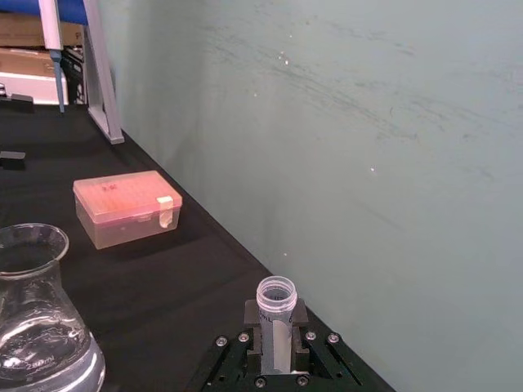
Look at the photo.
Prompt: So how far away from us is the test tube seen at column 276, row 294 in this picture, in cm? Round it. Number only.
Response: 15

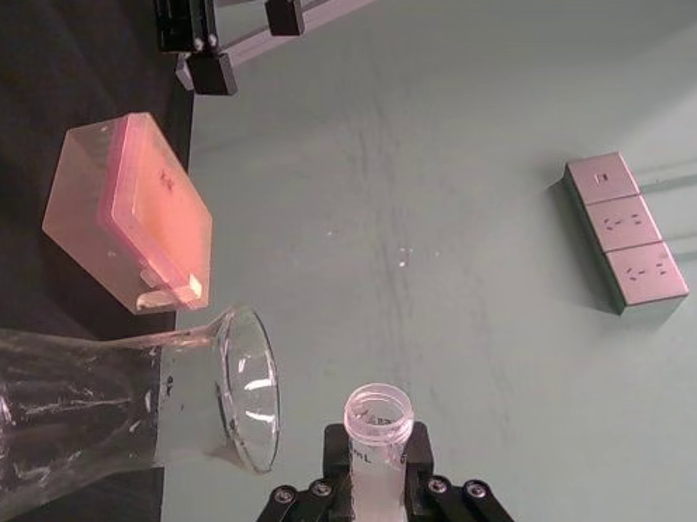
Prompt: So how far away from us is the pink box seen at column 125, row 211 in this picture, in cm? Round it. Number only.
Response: 31

